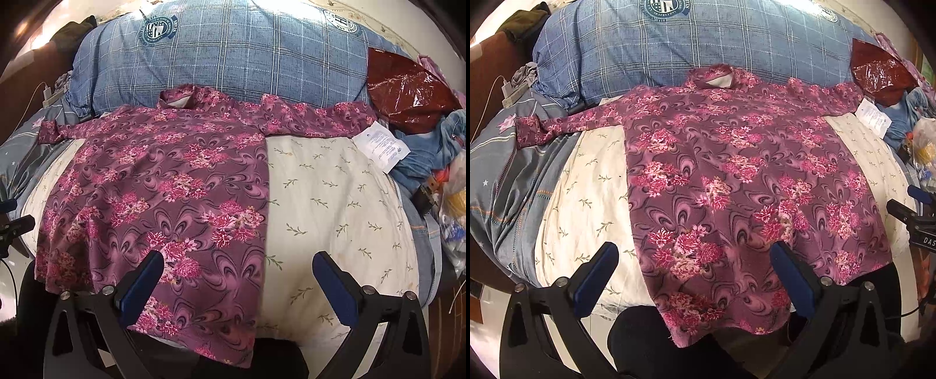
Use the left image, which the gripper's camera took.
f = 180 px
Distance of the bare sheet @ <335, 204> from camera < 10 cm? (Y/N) N
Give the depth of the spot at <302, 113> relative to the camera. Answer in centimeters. 42.2 cm
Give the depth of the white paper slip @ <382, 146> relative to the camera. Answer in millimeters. 311 mm
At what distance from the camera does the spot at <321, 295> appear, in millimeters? 163 mm
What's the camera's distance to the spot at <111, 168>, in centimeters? 25.4 cm
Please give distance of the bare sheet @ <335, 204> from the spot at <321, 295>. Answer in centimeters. 12.8 cm
